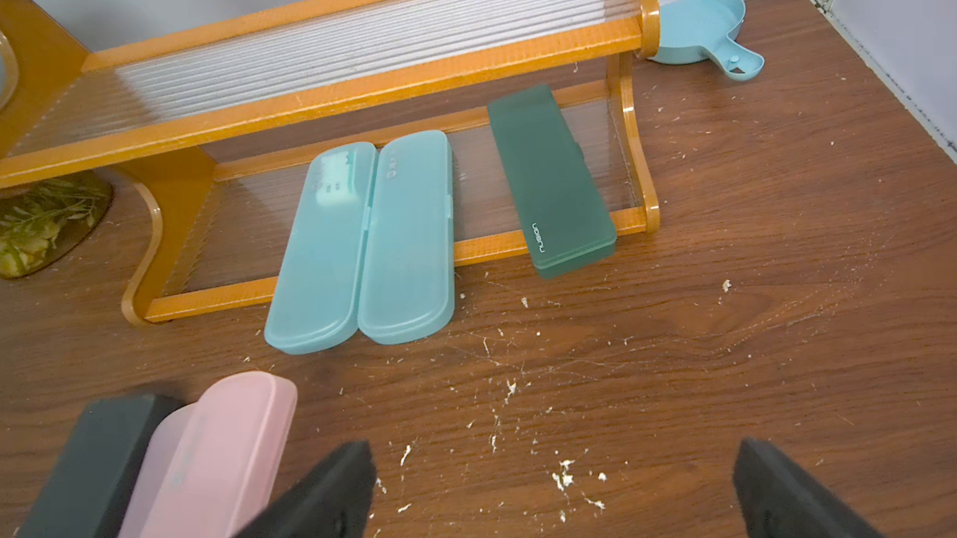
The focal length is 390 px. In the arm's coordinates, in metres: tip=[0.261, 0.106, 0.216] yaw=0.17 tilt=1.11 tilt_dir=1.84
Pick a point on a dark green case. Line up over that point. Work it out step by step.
Dark green case: at (561, 206)
Where the gripper would land: (598, 522)
Error right in the picture ≈ -0.009 m
Error up in the picture ≈ 0.209 m
Picture right, in the arm's axes = (cos(yaw), sin(yaw)) = (cos(0.17), sin(0.17)) = (0.986, 0.169)
Picture up, in the arm's axes = (-sin(yaw), cos(yaw)) = (-0.169, 0.986)
Move = error right * picture right + error up * picture up = -0.009 * (0.986, 0.169) + 0.209 * (-0.169, 0.986) = (-0.044, 0.205) m
Target = tip + move = (0.261, 0.106) + (-0.044, 0.205) = (0.217, 0.311) m
Length of the move = sqrt((-0.044)^2 + 0.205^2) = 0.210 m
Lined up to begin with (within 0.02 m)? 0.210 >= 0.02, so no
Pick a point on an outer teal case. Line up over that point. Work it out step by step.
Outer teal case: at (408, 264)
Where the gripper would land: (598, 522)
Error right in the picture ≈ -0.145 m
Error up in the picture ≈ 0.172 m
Picture right, in the arm's axes = (cos(yaw), sin(yaw)) = (cos(0.17), sin(0.17)) = (0.986, 0.169)
Picture up, in the arm's axes = (-sin(yaw), cos(yaw)) = (-0.169, 0.986)
Move = error right * picture right + error up * picture up = -0.145 * (0.986, 0.169) + 0.172 * (-0.169, 0.986) = (-0.172, 0.145) m
Target = tip + move = (0.261, 0.106) + (-0.172, 0.145) = (0.089, 0.251) m
Length of the move = sqrt((-0.172)^2 + 0.145^2) = 0.225 m
Lined up to begin with (within 0.02 m)? 0.225 >= 0.02, so no
